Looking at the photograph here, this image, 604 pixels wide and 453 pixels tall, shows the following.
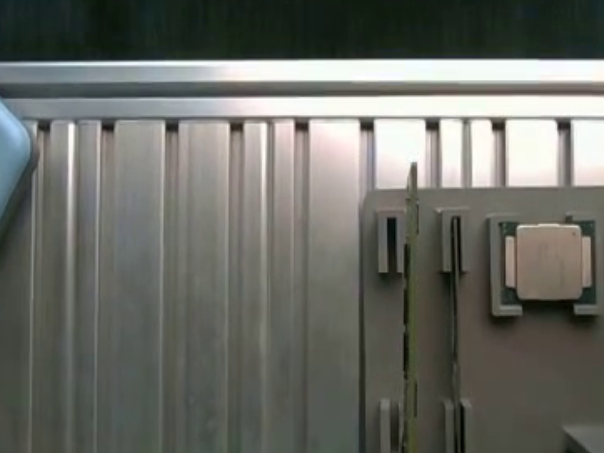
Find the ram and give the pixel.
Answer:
[412, 345]

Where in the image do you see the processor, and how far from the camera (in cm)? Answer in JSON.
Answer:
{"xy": [546, 263], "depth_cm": 35.8}

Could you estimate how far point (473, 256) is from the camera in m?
0.376

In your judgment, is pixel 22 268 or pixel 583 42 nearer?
pixel 22 268

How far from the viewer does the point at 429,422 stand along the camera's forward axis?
14.57 inches

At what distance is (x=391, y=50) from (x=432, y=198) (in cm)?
92.3

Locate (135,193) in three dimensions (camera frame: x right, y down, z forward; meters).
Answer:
(-0.100, -0.020, 0.415)

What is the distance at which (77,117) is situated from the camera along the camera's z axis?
1.385ft

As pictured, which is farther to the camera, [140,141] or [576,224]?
[140,141]

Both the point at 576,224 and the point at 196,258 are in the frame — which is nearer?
the point at 576,224

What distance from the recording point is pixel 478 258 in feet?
1.231

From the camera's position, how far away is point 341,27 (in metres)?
1.263

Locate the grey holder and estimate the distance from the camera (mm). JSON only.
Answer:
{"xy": [514, 415], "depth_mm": 366}

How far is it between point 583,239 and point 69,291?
30.7cm

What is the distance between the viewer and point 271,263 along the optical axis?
402mm

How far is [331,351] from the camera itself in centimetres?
39.1

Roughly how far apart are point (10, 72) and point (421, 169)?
259 millimetres

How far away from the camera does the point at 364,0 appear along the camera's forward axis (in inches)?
49.78

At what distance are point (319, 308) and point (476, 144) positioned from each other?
137 millimetres

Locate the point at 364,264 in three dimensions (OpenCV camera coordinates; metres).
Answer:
(0.038, 0.023, 0.390)
